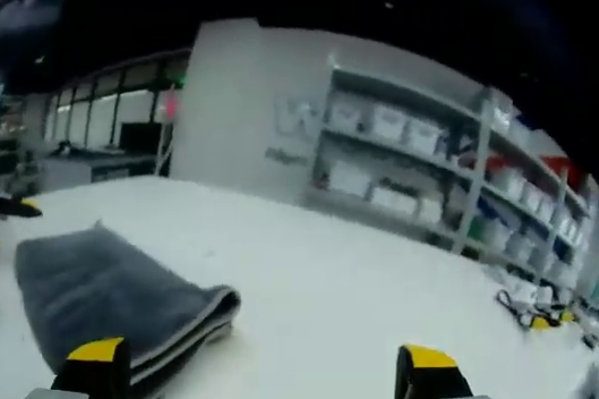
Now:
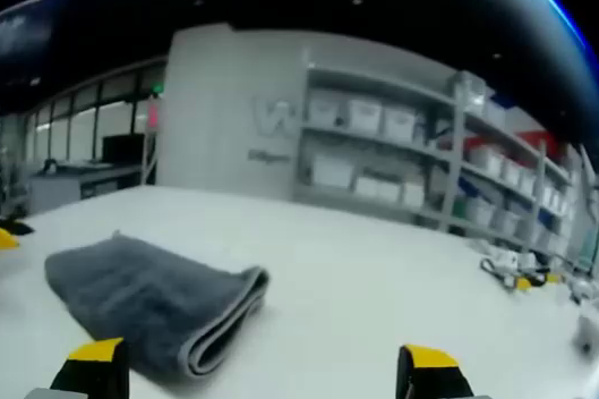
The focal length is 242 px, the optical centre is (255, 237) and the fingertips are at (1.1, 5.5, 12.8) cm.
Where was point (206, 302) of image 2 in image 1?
[158, 319]
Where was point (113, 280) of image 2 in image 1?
[70, 278]
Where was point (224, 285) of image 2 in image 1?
[185, 302]
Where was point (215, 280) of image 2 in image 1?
[176, 294]
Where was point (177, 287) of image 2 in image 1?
[130, 296]
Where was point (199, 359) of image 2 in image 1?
[132, 392]
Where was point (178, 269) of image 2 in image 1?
[139, 275]
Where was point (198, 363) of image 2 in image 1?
[132, 396]
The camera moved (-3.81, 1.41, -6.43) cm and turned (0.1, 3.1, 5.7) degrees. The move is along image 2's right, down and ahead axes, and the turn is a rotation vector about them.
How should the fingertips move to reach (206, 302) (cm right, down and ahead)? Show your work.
In image 1: (158, 319)
Lens distortion: too large to triangulate
Depth by eye ≈ 24.2 cm
Right of the camera ≈ -5.0 cm
Down from the camera ≈ 6.7 cm
Offset = (right, down, depth) - fingertips = (-5.0, 6.7, 24.2) - (1.1, 5.5, 12.8) = (-6.1, 1.2, 11.4) cm
Between the fingers? no
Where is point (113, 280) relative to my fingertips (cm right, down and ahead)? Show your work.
In image 1: (70, 278)
Lens distortion: too large to triangulate
Depth by eye ≈ 26.7 cm
Right of the camera ≈ -18.0 cm
Down from the camera ≈ 5.5 cm
Offset = (right, down, depth) - fingertips = (-18.0, 5.5, 26.7) - (1.1, 5.5, 12.8) = (-19.1, 0.0, 13.9) cm
Between the fingers? no
